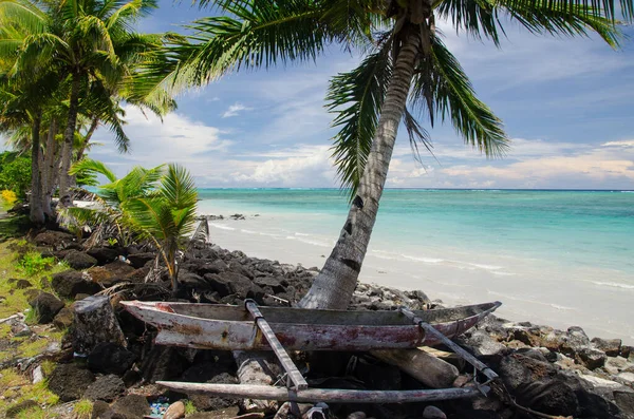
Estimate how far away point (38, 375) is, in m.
3.95
